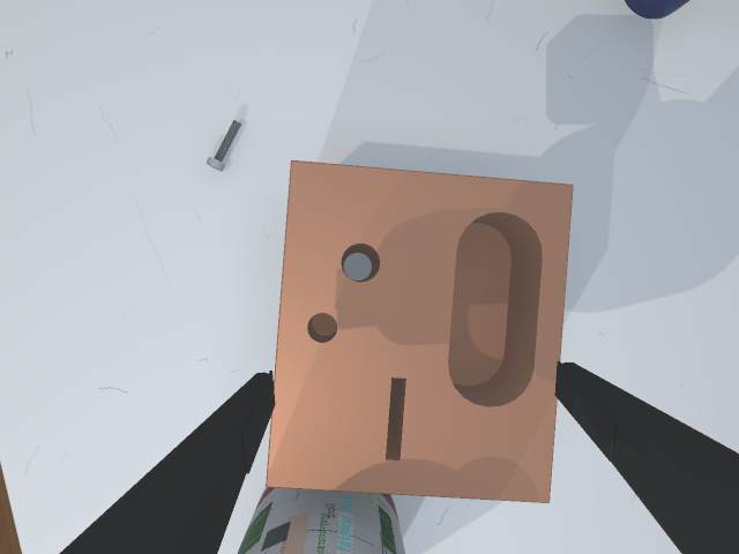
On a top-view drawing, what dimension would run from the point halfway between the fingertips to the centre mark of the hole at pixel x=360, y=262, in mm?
32 millimetres
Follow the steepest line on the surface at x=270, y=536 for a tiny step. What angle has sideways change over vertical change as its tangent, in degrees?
0 degrees
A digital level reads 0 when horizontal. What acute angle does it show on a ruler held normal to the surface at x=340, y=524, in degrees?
0 degrees
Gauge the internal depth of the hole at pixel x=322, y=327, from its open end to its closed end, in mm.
17 millimetres
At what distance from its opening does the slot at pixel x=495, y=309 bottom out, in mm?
29 millimetres
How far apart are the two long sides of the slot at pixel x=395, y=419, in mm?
5 millimetres
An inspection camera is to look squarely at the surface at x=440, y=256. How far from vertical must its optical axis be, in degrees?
0 degrees
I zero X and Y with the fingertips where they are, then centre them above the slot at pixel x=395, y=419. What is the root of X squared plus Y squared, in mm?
21 millimetres
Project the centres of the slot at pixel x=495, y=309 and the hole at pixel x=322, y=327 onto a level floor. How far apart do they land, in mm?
57 millimetres
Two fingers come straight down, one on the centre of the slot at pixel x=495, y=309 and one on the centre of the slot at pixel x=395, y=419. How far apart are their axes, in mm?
48 millimetres
